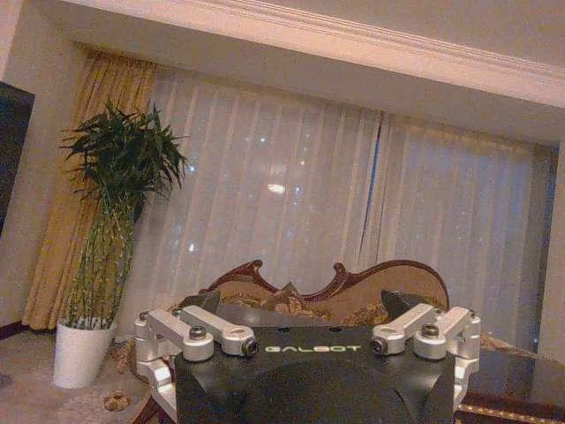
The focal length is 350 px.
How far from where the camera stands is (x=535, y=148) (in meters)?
3.29

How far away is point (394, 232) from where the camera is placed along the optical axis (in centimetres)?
313.1

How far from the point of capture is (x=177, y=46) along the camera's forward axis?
2517 mm

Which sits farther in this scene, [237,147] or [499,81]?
[237,147]

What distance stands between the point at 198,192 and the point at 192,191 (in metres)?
0.05

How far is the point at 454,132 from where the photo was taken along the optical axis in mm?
3276

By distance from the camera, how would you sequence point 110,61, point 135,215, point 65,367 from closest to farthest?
point 65,367
point 135,215
point 110,61

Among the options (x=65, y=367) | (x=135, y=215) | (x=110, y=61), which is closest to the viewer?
(x=65, y=367)

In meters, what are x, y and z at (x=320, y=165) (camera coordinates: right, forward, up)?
(0.323, 3.112, 0.454)

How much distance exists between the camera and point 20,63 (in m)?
2.27

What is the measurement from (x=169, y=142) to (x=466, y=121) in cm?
237.2

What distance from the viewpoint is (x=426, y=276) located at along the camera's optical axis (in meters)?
2.45

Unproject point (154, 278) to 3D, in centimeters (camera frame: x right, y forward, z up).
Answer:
(-109.2, 294.7, -52.7)

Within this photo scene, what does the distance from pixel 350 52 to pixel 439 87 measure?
667 millimetres

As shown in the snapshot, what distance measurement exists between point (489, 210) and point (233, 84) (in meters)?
2.62

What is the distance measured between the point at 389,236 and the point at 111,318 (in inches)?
90.48

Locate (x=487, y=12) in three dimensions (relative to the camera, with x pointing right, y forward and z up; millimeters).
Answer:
(1146, 1940, 1145)

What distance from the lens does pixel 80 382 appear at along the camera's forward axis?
206.8cm

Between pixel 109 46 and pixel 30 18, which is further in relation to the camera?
pixel 109 46

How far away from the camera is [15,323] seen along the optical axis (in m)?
2.67

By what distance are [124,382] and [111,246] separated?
2.798 ft

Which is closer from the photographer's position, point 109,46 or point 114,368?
point 114,368

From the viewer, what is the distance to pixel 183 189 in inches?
119.21
